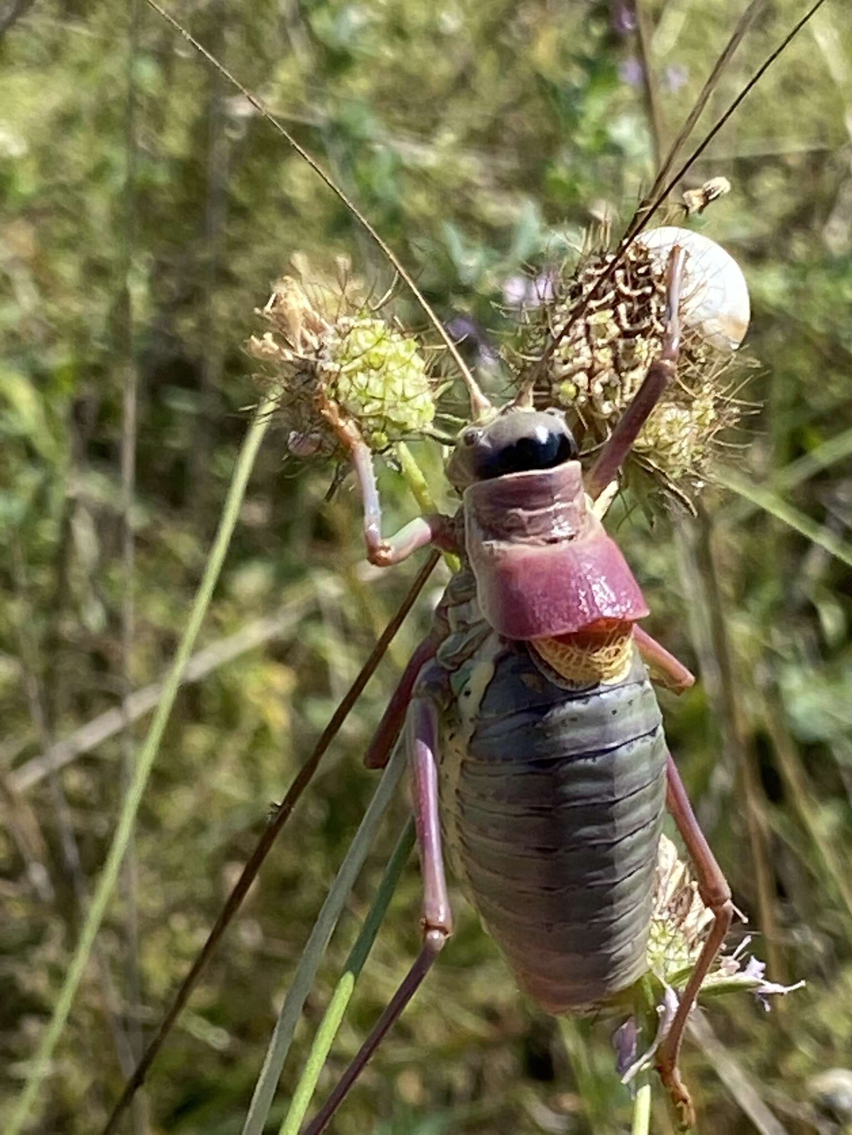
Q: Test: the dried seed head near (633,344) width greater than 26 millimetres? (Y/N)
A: N
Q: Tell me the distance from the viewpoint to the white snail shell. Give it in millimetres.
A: It's about 107 millimetres away.
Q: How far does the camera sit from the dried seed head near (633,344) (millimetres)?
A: Estimated at 107 millimetres.
